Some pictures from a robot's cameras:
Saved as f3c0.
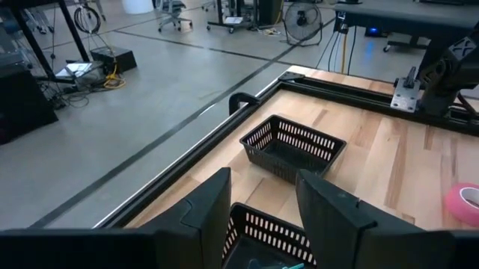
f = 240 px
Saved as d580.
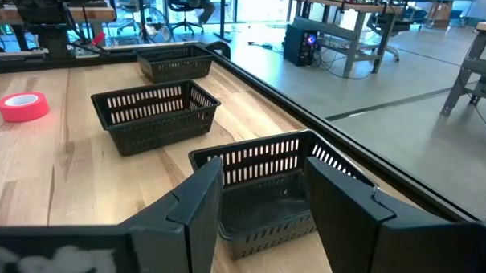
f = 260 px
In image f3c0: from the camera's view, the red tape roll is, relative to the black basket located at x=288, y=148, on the right.
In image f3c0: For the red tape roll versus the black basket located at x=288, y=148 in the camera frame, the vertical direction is down.
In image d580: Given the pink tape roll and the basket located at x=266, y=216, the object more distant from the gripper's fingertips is the pink tape roll.
